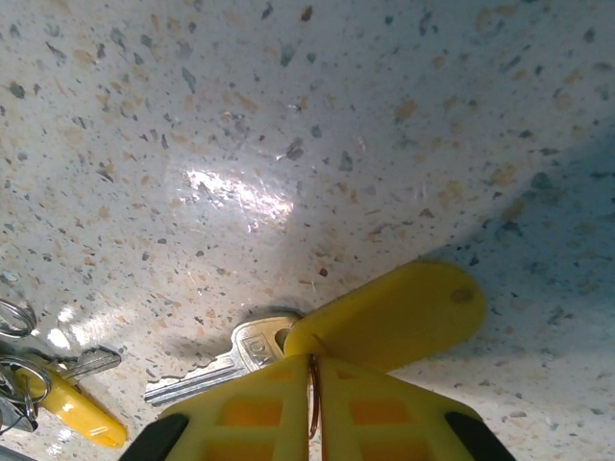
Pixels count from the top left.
### To swap the yellow tag seen at [394, 311] and the key seen at [223, 365], which way should someone at the camera slide the key seen at [223, 365], left or right?
Right.

### Is it untrue that the yellow tag seen at [394, 311] is not left of the key seen at [223, 365]?
No.

